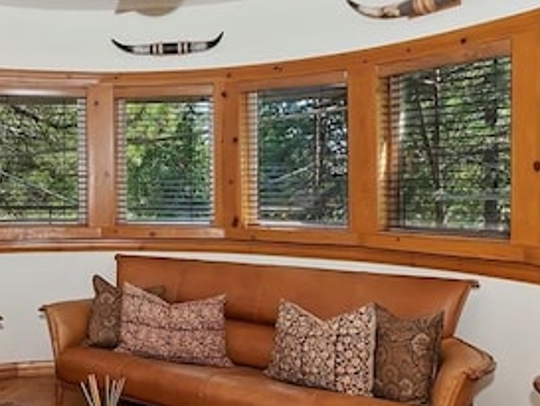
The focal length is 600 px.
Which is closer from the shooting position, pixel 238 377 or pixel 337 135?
pixel 238 377

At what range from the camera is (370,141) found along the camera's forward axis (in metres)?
3.79

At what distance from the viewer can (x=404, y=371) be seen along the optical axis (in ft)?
9.35

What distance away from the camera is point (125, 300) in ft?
11.4

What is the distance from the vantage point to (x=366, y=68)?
3.77m

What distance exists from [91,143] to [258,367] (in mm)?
2033

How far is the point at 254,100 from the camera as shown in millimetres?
4223

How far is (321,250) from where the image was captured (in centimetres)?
401

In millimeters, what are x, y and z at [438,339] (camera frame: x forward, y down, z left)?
(2910, 614, -736)

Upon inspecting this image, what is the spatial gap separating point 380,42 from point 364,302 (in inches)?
60.9

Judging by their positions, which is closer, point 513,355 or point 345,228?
point 513,355

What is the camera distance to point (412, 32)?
11.9 feet

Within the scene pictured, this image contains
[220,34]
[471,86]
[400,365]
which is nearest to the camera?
[400,365]

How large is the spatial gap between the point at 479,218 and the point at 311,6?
5.51ft

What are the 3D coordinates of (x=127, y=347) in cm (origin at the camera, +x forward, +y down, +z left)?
(338, 82, 82)

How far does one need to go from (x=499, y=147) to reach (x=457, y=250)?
580 mm

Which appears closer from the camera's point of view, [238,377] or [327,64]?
[238,377]

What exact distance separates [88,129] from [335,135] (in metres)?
1.78

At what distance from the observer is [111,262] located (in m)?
4.32

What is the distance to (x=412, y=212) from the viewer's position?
372 centimetres

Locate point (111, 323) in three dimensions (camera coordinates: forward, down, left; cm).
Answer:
(348, 71, 94)

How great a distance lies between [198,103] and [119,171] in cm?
77

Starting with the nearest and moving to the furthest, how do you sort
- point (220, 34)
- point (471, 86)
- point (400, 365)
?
point (400, 365) → point (471, 86) → point (220, 34)
